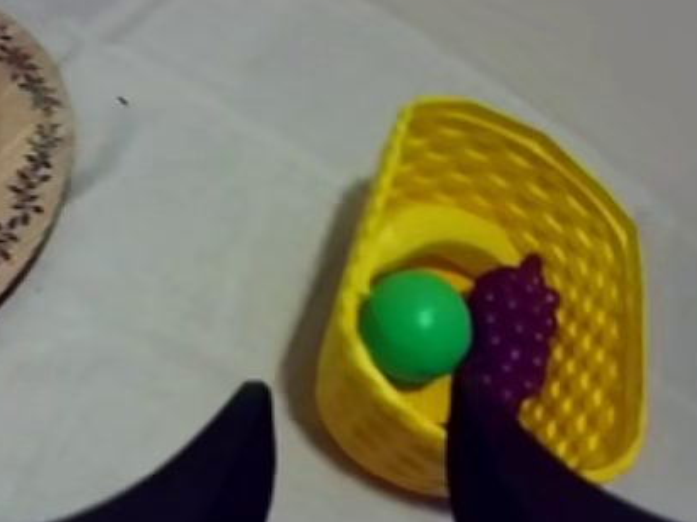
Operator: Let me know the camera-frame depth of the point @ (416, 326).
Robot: 348 mm
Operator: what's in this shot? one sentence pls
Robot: A yellow basket holding a shiny green round object and a purple toy bunch of grapes sits on a white cloth, with dark gripper fingers at the bottom and the edge of a patterned round item at the left.
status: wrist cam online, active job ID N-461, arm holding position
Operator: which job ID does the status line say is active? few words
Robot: N-461
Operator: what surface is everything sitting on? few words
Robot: a white cloth with creases
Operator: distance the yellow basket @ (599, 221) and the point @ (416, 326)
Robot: 150 mm
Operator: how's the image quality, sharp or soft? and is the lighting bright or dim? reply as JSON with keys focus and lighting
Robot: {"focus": "soft", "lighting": "dim"}
